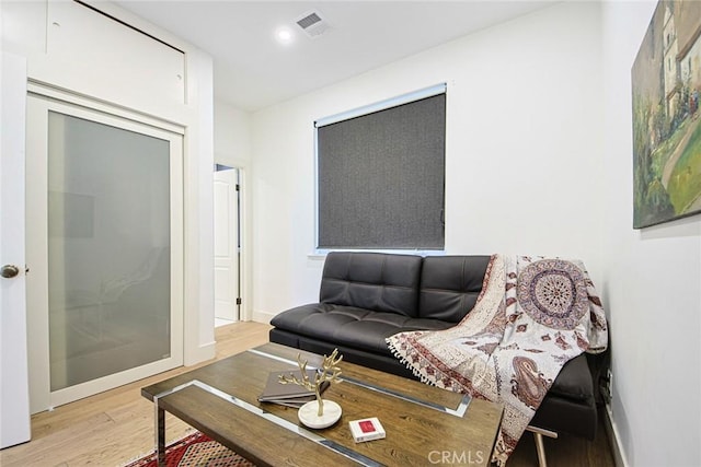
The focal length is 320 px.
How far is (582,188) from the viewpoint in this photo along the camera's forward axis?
7.26 ft

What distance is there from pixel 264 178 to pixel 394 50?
7.05 feet

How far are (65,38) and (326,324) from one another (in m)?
2.61

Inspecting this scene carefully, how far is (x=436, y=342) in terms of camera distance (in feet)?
5.93

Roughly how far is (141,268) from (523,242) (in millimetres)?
2979

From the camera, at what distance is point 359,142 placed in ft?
10.8

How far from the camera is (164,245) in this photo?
2.66 m

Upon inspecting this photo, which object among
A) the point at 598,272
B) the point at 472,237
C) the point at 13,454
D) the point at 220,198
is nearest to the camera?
the point at 13,454

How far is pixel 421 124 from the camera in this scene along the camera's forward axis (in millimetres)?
2908

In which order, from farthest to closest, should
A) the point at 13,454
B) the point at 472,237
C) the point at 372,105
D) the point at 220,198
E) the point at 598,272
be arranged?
the point at 220,198 → the point at 372,105 → the point at 472,237 → the point at 598,272 → the point at 13,454

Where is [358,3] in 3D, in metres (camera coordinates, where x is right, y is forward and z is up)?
(0.06, 2.30, 1.67)

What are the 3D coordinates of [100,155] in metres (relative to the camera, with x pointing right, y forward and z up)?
(-1.81, 2.29, 0.56)

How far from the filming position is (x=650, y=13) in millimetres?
1066

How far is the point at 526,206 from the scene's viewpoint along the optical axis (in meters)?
2.41

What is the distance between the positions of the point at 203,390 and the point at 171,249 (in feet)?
5.59

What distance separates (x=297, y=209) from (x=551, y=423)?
118 inches

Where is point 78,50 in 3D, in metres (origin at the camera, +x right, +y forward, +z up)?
(-1.86, 2.16, 1.25)

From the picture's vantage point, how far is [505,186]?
248 cm

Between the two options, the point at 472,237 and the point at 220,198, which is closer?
the point at 472,237

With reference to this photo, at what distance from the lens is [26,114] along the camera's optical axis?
194cm

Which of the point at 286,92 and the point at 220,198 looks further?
the point at 220,198

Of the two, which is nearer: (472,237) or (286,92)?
(472,237)

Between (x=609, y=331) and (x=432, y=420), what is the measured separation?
154 centimetres
